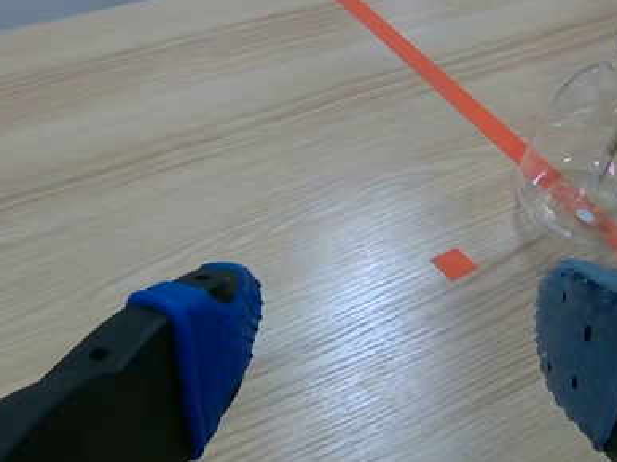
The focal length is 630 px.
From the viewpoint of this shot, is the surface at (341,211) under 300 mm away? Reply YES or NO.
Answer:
NO
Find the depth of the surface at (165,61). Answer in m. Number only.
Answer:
0.517
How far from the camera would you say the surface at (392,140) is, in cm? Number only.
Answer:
44.1
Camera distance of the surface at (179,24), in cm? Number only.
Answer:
55.7
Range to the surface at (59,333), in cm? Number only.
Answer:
33.4
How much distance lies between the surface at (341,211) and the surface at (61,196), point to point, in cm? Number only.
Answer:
17.7
